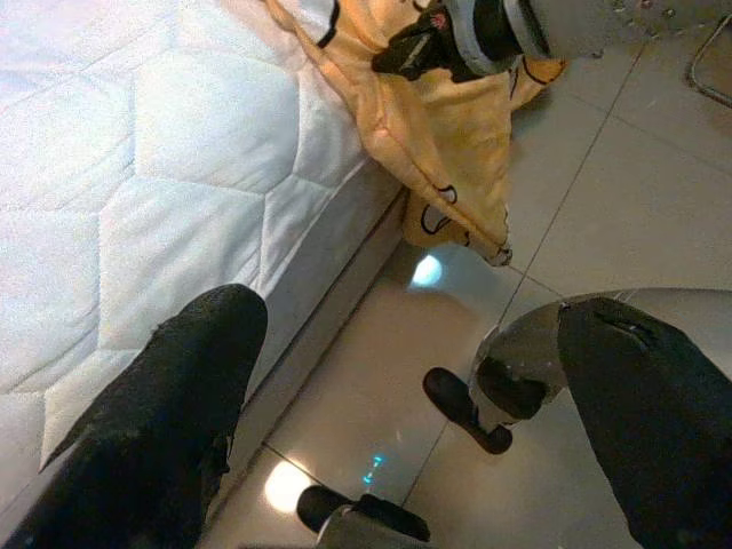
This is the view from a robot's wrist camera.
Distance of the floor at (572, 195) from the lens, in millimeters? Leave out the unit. 1047
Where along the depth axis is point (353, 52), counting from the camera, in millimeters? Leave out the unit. 378
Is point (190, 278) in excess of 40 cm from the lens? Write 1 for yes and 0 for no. 0
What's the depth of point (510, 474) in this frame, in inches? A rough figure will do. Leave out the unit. 32
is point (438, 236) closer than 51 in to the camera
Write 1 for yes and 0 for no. 1
